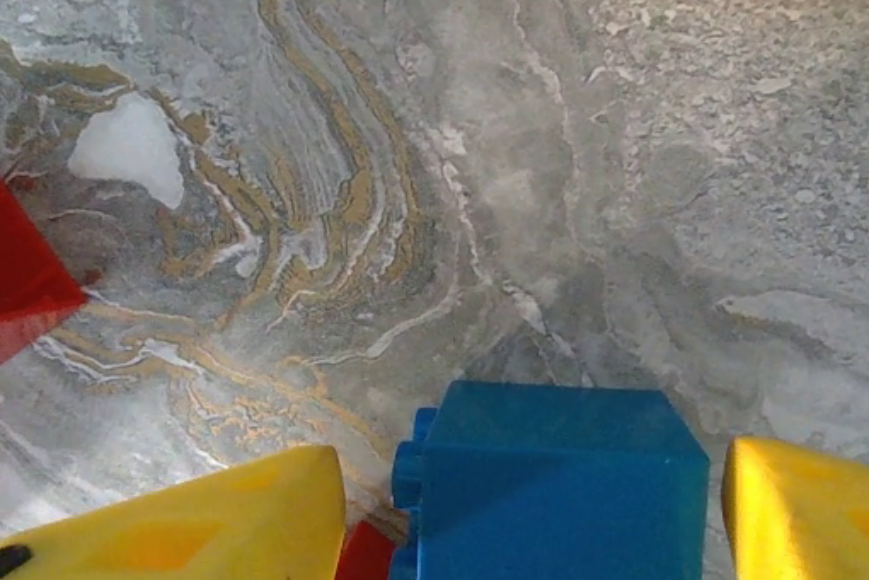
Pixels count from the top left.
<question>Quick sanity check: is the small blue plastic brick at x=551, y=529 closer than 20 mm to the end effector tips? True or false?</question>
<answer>True</answer>
